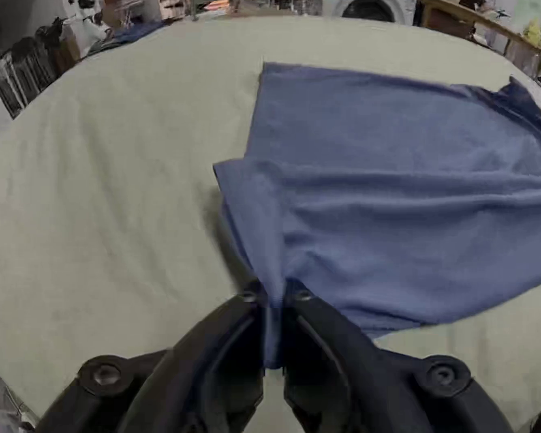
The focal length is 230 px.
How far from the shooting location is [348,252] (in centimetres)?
16.4

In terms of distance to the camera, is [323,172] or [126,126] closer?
[323,172]

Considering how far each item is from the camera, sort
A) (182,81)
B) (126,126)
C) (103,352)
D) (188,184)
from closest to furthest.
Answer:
(103,352) → (188,184) → (126,126) → (182,81)

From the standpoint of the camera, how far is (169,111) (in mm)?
261

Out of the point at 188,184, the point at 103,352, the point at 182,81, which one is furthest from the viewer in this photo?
the point at 182,81

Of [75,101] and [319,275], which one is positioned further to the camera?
[75,101]

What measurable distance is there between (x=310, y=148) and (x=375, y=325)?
0.164 m

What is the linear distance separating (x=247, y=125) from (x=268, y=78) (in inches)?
3.95

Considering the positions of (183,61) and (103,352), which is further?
(183,61)

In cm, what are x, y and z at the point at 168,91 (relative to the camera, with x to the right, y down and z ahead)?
(-15.9, -18.7, 29.5)

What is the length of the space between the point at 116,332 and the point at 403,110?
1.237ft

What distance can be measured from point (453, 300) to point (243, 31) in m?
0.719

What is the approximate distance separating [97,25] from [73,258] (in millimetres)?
3806

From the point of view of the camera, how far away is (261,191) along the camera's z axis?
0.584 feet

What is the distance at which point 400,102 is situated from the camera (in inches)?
10.05

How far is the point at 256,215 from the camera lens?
6.57 inches

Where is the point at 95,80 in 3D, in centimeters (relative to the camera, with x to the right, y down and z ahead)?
(-41.9, -30.0, 37.5)

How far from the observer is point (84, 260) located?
156 mm

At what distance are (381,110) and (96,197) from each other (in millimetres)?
341

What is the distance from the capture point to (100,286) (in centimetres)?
14.5

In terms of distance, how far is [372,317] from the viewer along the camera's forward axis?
0.144 m

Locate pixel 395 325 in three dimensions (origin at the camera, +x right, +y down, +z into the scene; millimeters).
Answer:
(86, 80, 138)

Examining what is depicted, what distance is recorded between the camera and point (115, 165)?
21.1 cm
